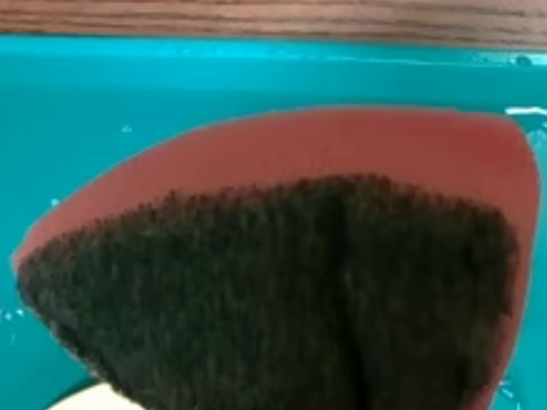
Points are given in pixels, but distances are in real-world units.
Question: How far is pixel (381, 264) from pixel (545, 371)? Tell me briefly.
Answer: Looks like 18.7cm.

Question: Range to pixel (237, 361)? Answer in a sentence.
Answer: It's 8.0cm away.

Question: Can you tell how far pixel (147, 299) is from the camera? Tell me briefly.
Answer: 8.1cm from the camera.

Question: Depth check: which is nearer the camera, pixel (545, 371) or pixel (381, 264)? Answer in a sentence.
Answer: The nearer one is pixel (381, 264).

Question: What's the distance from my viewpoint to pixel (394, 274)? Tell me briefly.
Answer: Close to 8.0cm.

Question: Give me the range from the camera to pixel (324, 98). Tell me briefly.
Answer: About 24.6cm from the camera.

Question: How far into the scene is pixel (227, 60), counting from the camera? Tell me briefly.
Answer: Maybe 24.5cm.

